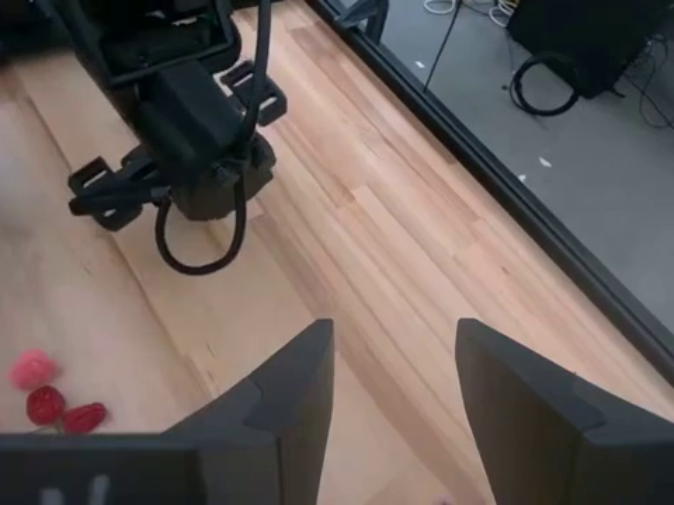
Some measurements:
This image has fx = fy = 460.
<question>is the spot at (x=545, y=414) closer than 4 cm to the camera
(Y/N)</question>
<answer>N</answer>
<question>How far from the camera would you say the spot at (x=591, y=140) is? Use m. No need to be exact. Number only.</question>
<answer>2.06</answer>
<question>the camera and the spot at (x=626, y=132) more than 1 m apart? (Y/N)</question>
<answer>Y</answer>
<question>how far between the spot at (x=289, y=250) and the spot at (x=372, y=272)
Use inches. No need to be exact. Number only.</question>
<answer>3</answer>
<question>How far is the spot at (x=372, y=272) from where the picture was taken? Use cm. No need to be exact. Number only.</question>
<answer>46</answer>
